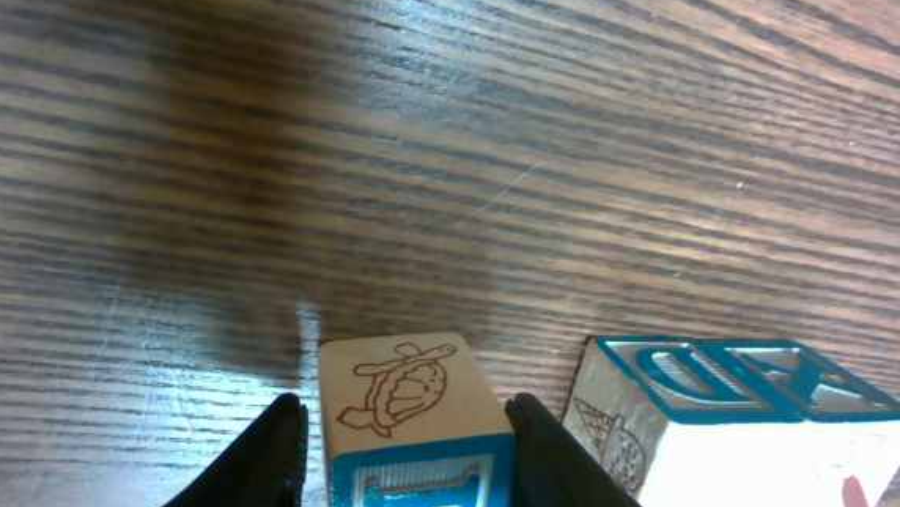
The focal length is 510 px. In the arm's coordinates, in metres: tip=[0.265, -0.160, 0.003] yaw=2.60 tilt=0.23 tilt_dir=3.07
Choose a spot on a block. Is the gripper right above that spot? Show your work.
Block: pixel (419, 438)
Where the gripper would land: (393, 423)
Offset right in the picture ≈ 0.001 m
Offset up in the picture ≈ 0.011 m (measured in the arm's xy plane; from this camera angle, the point appears below the landing spot)
Picture right, in the arm's axes = (cos(yaw), sin(yaw)) = (cos(2.60), sin(2.60)) = (-0.857, 0.516)
Picture up, in the arm's axes = (-sin(yaw), cos(yaw)) = (-0.516, -0.857)
Move = offset right × picture right + offset up × picture up = 0.001 × (-0.857, 0.516) + 0.011 × (-0.516, -0.857) = (-0.007, -0.009) m
Target = tip + move = (0.265, -0.160) + (-0.007, -0.009) = (0.258, -0.169) m
Distance to move = √((-0.007)² + (-0.009)²) = 0.011 m
Lined up (within 0.02 m)? 0.011 < 0.02, so yes
